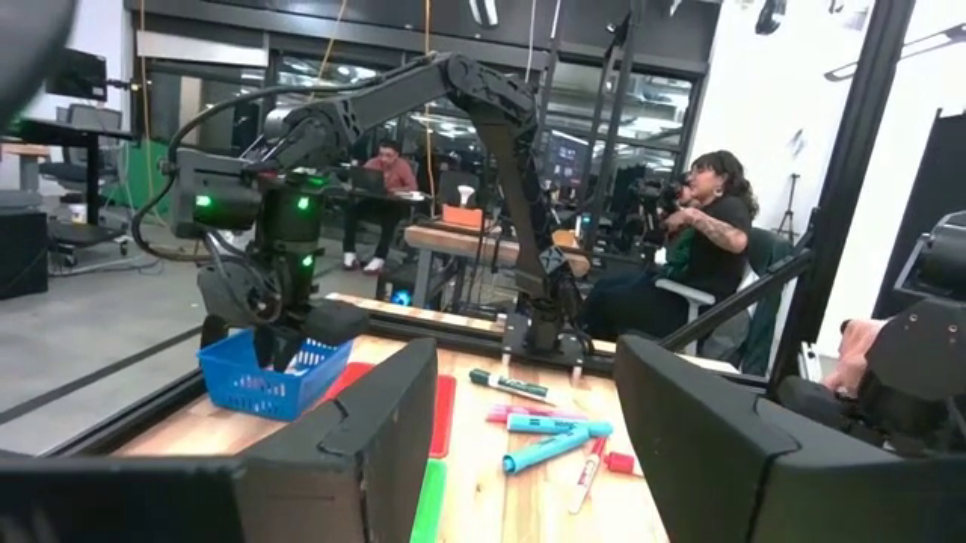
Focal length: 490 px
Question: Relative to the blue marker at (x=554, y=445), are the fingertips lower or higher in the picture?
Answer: higher

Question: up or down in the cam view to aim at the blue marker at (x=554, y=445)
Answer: down

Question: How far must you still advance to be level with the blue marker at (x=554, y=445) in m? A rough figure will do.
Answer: 0.31 metres

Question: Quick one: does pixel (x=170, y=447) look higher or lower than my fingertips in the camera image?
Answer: lower

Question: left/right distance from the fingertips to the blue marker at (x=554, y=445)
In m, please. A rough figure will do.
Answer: right: 0.06 metres

